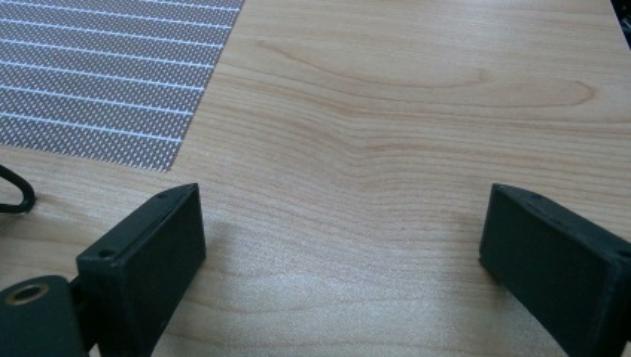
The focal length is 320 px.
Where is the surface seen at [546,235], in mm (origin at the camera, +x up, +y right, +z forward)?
(-12, 48, 66)

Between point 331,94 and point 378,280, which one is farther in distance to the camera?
point 331,94

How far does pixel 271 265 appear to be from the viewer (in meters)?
0.099

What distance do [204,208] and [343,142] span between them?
0.054 m

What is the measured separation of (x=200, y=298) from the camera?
94 mm

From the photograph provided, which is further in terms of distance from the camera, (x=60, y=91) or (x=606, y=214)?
(x=60, y=91)

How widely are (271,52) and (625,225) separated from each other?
0.471ft

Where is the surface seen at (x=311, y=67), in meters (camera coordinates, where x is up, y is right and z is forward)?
(0.047, -0.001, 0.137)

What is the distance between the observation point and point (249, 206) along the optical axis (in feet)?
0.353

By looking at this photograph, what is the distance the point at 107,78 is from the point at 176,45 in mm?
31

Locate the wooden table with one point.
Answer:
[417, 112]

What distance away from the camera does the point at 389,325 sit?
0.091 m

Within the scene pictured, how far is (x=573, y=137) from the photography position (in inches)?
4.76

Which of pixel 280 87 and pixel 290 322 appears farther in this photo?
pixel 280 87

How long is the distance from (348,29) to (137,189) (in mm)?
112

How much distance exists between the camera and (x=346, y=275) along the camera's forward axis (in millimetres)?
97

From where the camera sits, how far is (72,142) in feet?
0.391

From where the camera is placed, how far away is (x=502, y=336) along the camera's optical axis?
9.0 centimetres
